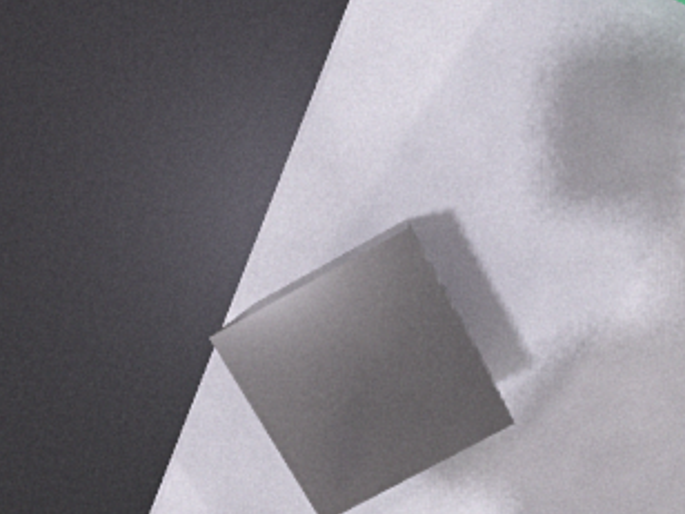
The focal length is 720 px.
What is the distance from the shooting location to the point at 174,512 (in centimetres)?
21.5

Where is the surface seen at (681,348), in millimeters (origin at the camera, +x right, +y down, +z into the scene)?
(98, 26, 197)

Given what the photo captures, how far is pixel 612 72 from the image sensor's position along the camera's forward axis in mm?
193

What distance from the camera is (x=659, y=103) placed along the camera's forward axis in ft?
0.631

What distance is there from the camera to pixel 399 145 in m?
0.199

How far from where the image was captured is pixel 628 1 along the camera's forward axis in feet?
0.626

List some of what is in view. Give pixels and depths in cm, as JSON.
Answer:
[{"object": "cube", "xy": [363, 372], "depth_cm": 15.6}]

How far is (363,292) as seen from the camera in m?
0.154

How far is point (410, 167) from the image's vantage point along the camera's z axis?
0.200m

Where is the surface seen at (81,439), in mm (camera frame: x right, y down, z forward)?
(-353, 250, 1005)

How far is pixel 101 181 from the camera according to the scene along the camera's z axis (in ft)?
3.182

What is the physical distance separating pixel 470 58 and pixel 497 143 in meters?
0.023
